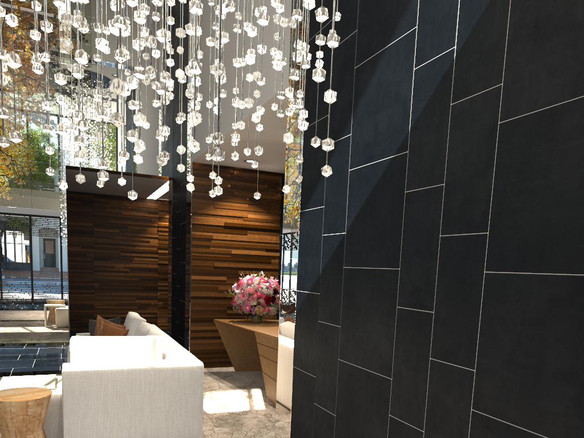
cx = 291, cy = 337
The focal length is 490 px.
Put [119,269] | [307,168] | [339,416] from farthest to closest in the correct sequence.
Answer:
[119,269]
[307,168]
[339,416]

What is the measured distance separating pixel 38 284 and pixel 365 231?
6.09m

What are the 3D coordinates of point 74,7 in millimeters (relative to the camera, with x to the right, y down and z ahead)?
(-2699, -4094, 6101)

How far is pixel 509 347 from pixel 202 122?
5262 millimetres

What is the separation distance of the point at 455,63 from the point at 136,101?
4.47 feet

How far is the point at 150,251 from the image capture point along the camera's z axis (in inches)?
416

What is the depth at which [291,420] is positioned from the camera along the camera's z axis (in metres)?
3.67

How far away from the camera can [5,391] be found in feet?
11.3

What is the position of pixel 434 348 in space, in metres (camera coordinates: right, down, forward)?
(0.64, 0.05, 2.21)

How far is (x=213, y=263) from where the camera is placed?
6.81 meters

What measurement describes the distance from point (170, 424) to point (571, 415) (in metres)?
2.97

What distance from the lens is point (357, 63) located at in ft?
9.02

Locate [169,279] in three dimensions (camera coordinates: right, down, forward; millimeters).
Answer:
(-2042, -954, 8172)

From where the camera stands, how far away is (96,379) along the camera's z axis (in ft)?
11.8

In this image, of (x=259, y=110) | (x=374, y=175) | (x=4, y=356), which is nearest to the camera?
(x=259, y=110)

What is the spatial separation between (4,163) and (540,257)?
6.45m

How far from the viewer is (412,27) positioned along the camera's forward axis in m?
2.31

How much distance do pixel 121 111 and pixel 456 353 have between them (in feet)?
6.16

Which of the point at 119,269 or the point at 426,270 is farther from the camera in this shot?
the point at 119,269

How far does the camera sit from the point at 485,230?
1.93 m

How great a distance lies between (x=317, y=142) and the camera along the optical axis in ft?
5.53

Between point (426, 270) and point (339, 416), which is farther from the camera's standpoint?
point (339, 416)
